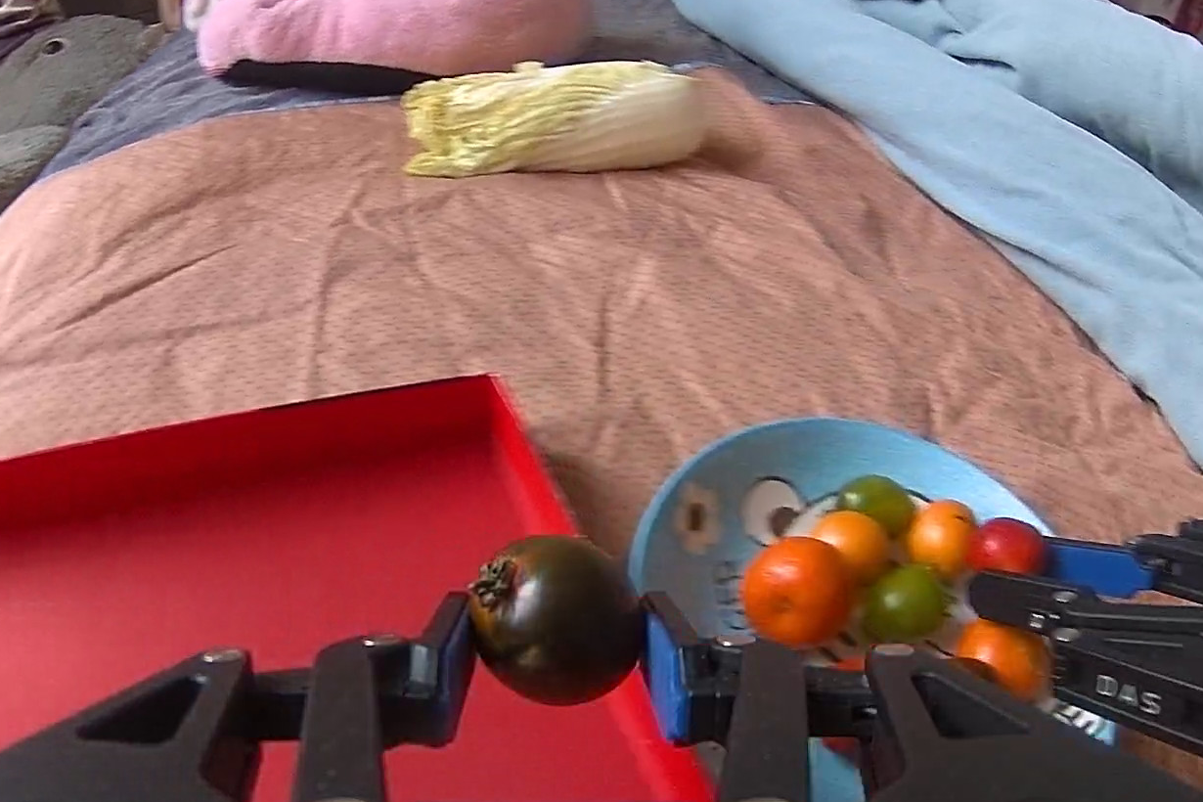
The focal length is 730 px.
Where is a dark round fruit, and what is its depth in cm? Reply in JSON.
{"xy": [554, 613], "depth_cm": 12.5}
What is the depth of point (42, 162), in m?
0.71
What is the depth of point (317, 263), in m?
0.38
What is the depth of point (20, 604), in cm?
21.6
